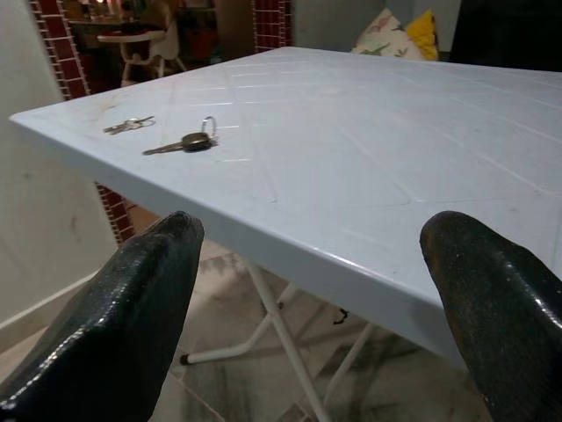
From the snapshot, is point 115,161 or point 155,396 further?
point 115,161

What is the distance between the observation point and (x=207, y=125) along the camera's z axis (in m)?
0.480

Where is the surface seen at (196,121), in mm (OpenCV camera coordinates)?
(-119, -116, 497)

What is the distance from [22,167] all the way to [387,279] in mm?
1040

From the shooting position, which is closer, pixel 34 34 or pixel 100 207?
pixel 34 34

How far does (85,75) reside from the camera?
967 millimetres

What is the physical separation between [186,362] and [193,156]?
743mm

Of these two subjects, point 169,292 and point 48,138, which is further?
point 48,138

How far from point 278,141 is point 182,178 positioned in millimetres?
127

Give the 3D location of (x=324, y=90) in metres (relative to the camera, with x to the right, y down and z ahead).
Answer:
(0.075, -0.200, 0.622)

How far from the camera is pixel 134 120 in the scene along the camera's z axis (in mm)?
511

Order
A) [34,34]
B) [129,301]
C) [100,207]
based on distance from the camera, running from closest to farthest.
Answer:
[129,301] < [34,34] < [100,207]

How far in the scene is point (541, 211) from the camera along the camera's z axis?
0.905 feet

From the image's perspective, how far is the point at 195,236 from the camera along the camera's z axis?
96mm

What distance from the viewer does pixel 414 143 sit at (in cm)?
40.2

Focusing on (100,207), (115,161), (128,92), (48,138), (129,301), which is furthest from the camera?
(100,207)

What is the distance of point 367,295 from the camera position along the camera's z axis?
22.9 cm

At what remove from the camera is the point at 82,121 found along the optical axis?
528 mm

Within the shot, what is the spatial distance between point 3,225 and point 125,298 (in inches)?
43.87

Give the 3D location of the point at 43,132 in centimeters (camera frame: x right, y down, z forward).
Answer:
(-33.4, -10.1, 49.7)

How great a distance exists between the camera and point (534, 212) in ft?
0.902

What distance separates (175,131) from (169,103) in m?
0.145

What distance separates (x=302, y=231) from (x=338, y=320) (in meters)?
0.863
